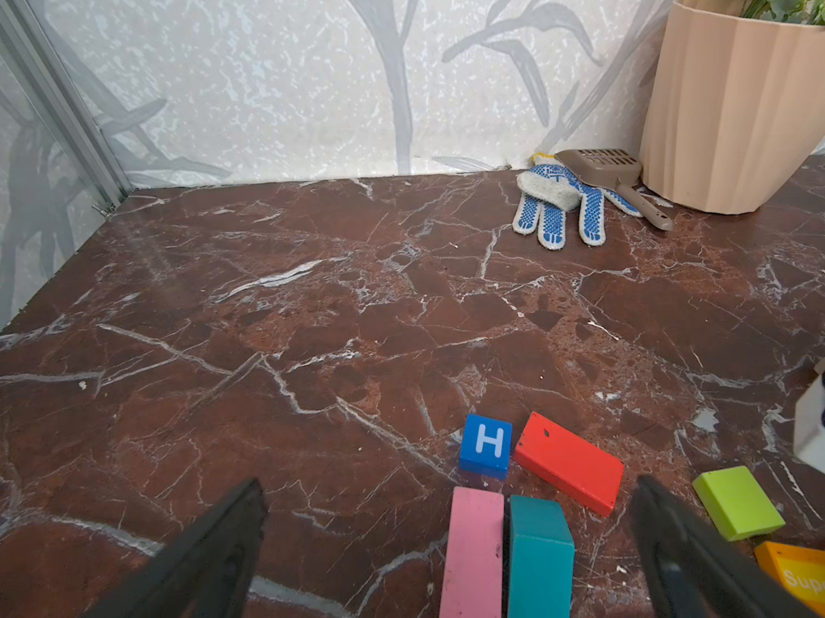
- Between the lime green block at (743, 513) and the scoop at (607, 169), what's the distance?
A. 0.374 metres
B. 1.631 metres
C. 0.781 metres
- A. 0.374 metres
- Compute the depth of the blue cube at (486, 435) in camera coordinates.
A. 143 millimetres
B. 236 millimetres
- B. 236 millimetres
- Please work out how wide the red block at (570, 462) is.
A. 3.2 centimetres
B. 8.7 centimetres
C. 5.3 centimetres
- A. 3.2 centimetres
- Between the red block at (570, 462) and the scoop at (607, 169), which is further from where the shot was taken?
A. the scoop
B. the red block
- A. the scoop
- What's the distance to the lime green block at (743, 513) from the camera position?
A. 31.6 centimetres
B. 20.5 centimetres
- B. 20.5 centimetres
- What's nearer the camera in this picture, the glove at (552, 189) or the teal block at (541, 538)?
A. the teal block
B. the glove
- A. the teal block
